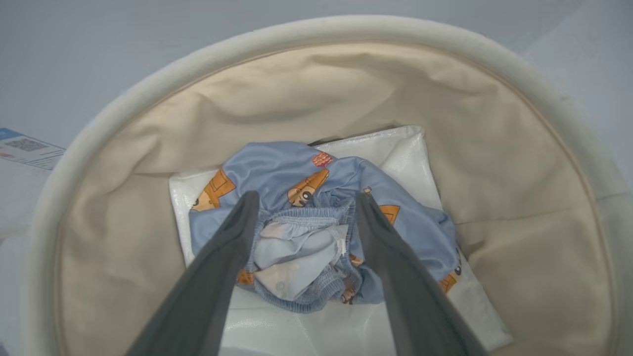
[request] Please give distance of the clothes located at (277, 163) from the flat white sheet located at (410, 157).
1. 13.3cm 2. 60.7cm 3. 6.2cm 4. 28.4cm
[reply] 1. 13.3cm
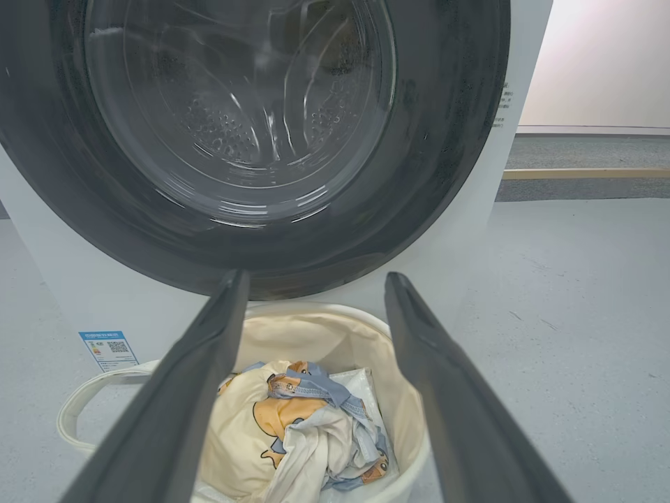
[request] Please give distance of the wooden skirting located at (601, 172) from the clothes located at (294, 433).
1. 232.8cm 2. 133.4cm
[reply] 2. 133.4cm
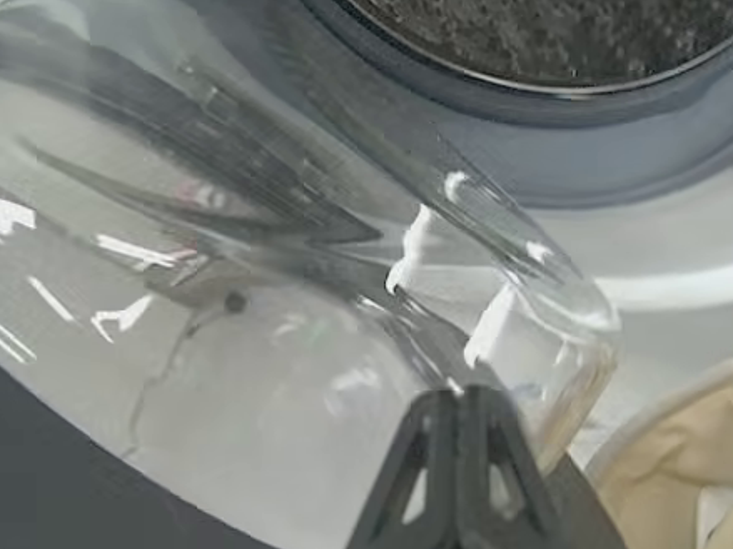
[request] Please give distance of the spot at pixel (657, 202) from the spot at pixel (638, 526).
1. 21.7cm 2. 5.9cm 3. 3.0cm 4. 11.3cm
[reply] 1. 21.7cm
